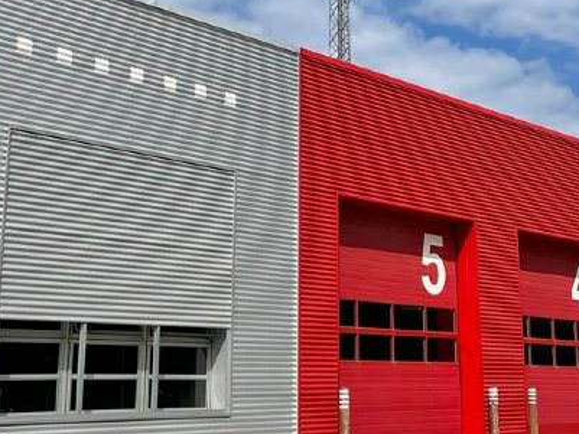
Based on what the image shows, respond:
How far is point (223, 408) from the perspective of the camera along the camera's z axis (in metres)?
16.3

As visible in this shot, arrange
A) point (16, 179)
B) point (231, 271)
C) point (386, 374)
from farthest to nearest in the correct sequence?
1. point (386, 374)
2. point (231, 271)
3. point (16, 179)

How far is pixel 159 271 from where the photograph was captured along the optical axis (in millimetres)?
15508

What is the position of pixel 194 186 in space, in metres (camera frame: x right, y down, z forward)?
(-1.51, -0.49, 16.23)

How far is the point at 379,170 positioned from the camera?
1980 cm

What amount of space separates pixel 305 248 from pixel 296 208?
0.73 metres

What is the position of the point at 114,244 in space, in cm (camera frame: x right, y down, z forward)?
(-255, 39, 1498)

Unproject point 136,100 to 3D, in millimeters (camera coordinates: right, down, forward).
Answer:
(-2346, -1795, 15568)

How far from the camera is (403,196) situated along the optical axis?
2024cm

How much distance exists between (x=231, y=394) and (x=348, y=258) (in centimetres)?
416

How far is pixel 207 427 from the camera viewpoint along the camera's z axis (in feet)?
52.5

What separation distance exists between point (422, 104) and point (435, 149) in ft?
3.20

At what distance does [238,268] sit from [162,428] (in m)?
2.88

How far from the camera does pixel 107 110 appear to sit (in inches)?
597

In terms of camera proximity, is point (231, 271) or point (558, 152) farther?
point (558, 152)

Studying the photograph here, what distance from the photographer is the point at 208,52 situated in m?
16.8

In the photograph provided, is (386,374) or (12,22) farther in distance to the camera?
(386,374)

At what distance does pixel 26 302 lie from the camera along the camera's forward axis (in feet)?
45.6

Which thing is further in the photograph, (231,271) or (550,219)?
(550,219)

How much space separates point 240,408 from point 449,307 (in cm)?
658

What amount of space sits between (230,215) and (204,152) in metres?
1.14

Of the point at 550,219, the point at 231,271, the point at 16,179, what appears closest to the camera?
the point at 16,179

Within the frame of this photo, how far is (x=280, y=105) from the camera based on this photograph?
59.3ft
